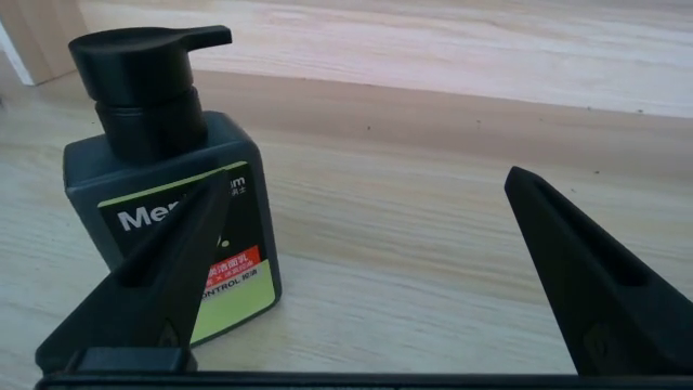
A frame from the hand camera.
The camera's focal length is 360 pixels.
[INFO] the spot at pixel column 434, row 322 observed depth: 190 mm
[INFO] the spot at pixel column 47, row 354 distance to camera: 62 mm
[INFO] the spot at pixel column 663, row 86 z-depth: 352 mm
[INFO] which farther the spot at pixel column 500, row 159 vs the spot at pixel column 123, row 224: The spot at pixel column 500, row 159
